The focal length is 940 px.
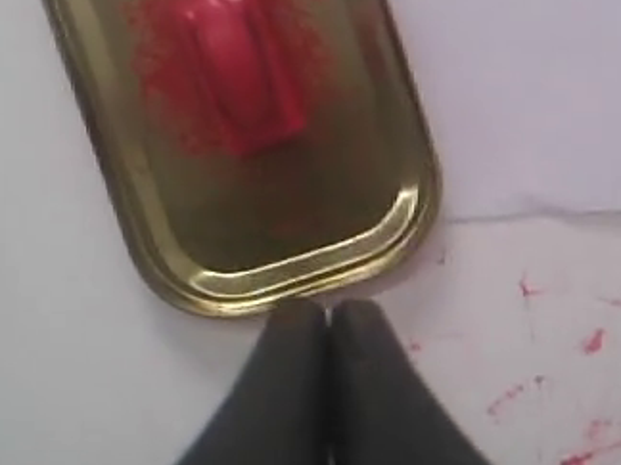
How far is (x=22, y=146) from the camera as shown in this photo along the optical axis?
0.864 feet

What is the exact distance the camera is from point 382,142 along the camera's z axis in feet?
0.850

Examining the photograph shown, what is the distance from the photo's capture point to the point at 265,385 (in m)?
0.097

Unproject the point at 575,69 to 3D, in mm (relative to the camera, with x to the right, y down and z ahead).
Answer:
(74, -45, 261)

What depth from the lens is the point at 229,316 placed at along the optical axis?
0.262 metres

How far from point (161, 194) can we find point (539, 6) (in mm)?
117

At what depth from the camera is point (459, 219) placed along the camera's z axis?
26.3cm

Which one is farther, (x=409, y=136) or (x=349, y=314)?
(x=409, y=136)

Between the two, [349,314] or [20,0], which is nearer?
[349,314]

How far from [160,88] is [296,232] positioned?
55mm

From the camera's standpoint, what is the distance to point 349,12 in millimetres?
257

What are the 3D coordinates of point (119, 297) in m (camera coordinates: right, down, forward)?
(-0.053, 0.018, 0.266)

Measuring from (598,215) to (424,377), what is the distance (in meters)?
0.066

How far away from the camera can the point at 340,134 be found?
10.21 inches

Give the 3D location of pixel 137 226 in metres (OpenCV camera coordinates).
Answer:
(-0.048, -0.002, 0.261)

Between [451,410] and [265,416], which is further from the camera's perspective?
[451,410]

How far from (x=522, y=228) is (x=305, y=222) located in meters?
0.060

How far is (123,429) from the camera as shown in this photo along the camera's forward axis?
0.268 m

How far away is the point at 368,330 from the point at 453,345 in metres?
0.164

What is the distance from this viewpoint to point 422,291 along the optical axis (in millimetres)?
265

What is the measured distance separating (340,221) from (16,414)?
4.10 inches
